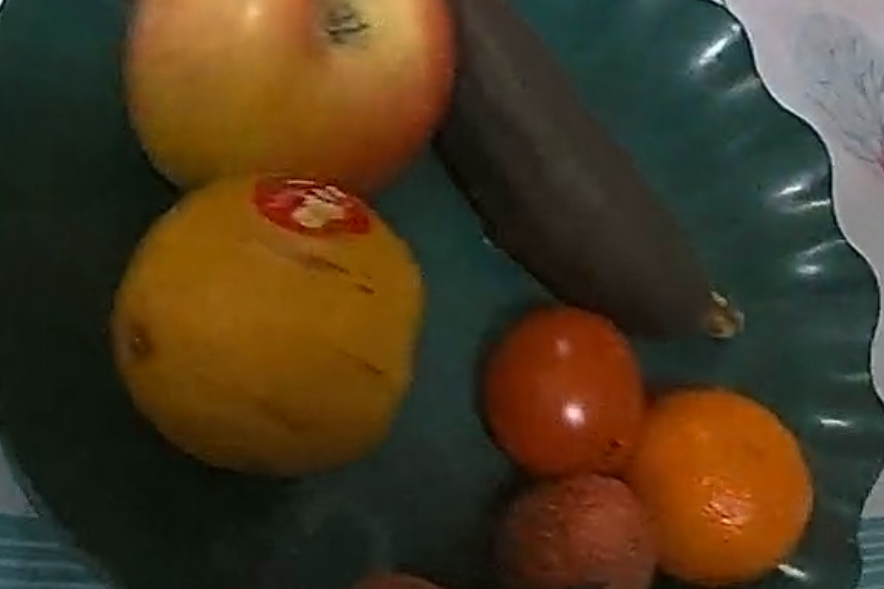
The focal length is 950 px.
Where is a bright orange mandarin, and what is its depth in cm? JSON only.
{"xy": [719, 486], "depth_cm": 19.1}
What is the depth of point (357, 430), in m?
0.153
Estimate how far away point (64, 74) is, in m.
0.174
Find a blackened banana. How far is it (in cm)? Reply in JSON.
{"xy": [561, 146], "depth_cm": 20.2}
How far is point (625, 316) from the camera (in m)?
0.214
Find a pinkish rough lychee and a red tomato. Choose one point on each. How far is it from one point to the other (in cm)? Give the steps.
Pinkish rough lychee: at (577, 540), depth ~ 17.6 cm
Red tomato: at (561, 388), depth ~ 18.9 cm
Difference across the image ~ 2.9 cm
Depth difference = 18.9 - 17.6 = 1.3 cm
Distance = sqrt(difference across the image**2 + depth difference**2) = sqrt(2.9**2 + 1.3**2) = 3.2 cm
